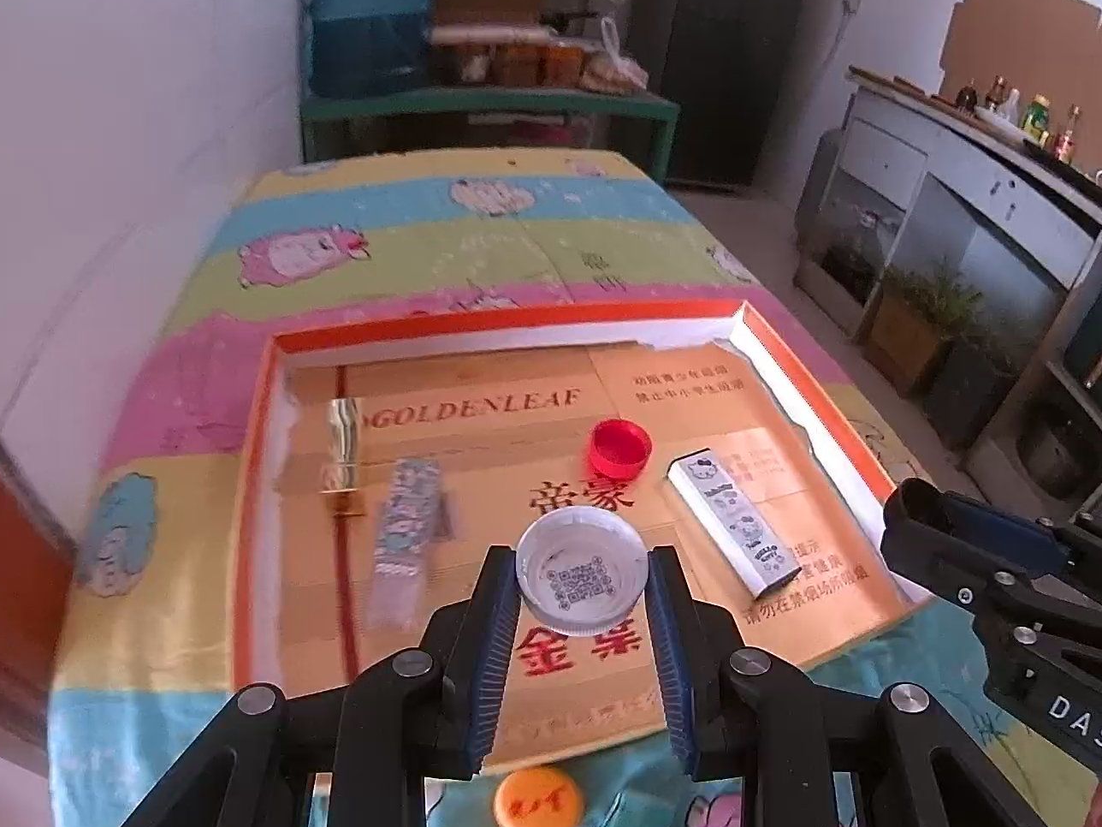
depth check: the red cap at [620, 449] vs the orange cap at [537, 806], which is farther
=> The red cap, it's more distant.
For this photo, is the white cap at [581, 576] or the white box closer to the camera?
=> The white cap is in front.
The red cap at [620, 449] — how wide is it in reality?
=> 3.1 cm, roughly.
